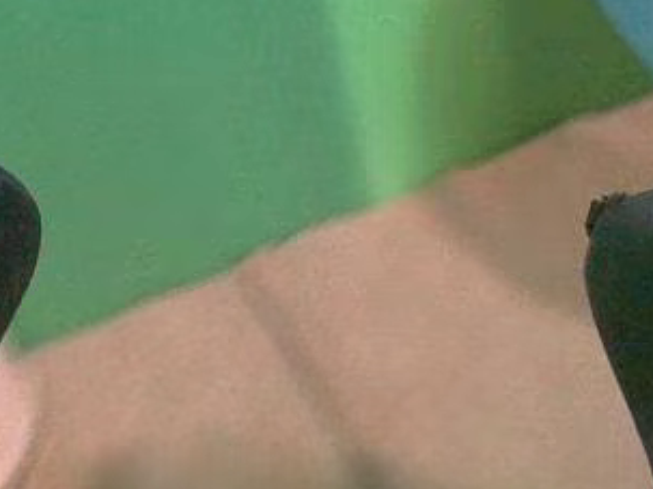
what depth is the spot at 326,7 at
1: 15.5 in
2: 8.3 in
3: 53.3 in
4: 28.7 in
1
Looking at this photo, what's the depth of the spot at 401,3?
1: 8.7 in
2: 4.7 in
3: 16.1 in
3
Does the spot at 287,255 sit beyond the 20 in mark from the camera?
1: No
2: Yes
1
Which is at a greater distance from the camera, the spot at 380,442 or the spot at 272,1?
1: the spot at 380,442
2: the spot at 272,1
2
